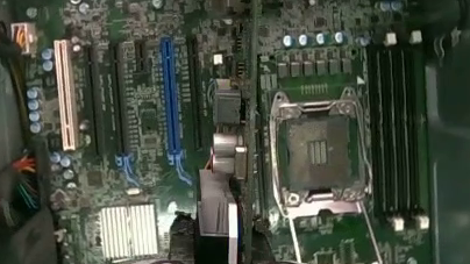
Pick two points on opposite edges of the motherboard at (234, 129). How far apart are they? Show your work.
Actual span ~ 30.6 cm
Endpoints: (47, 147), (424, 112)
Span in pixels = sqrt((424 - 47)**2 + (147 - 112)**2) = 379 px
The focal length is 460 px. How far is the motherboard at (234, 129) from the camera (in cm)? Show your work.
Depth = focal length * actual span / span in pixels = 460 * 30.6 / 379 = 37.1 cm
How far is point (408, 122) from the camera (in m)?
0.370
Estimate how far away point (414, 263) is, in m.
0.377
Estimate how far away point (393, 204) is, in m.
0.372
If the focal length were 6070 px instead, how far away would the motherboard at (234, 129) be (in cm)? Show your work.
Depth = focal length * actual span / span in pixels = 6070 * 30.6 / 379 = 490.1 cm
